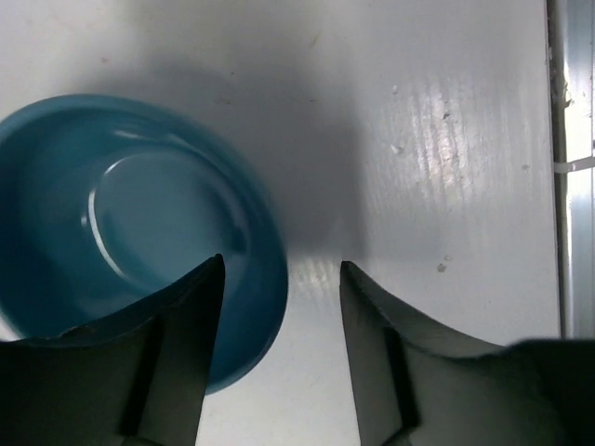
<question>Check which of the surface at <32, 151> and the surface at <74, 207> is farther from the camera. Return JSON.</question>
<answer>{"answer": "surface at <74, 207>"}</answer>
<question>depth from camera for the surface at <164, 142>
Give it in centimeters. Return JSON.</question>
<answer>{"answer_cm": 13.9}</answer>
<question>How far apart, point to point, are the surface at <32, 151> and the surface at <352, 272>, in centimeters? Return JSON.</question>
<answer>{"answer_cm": 12.2}</answer>
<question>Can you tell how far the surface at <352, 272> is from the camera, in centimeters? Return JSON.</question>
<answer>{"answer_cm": 12.6}</answer>
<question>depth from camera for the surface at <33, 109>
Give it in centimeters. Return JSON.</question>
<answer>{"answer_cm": 10.6}</answer>
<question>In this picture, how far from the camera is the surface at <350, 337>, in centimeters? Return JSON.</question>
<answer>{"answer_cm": 12.0}</answer>
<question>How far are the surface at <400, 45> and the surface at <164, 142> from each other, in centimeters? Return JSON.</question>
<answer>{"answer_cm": 9.4}</answer>
